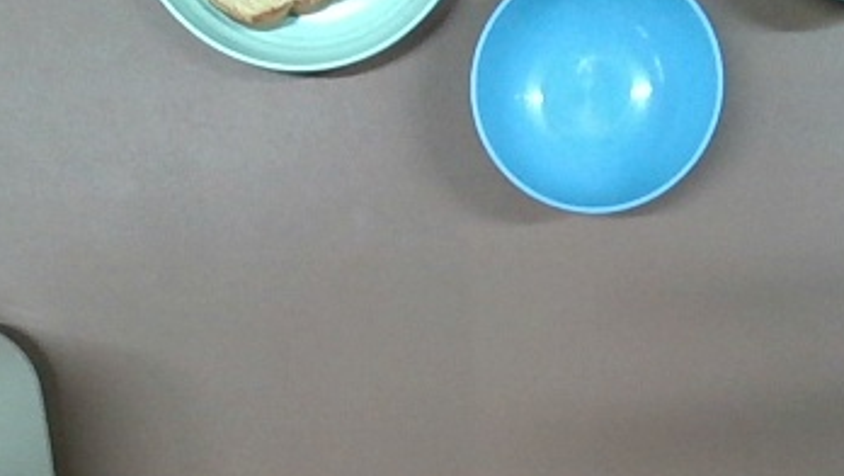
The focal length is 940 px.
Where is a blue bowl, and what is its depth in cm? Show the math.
Location: (597, 76)
Edge pixels: (471, 85), (721, 85)
Size in the image = 721 - 471 = 250 px
Real size ≈ 13.6 cm
Distance from the camera = focal length × real size / size in the image = 940 × 13.6 / 250 = 51.1 cm
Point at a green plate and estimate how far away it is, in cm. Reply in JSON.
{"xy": [377, 13], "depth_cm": 55.0}
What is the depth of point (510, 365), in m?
0.592
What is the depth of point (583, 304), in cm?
58.4
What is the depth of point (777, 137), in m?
0.564
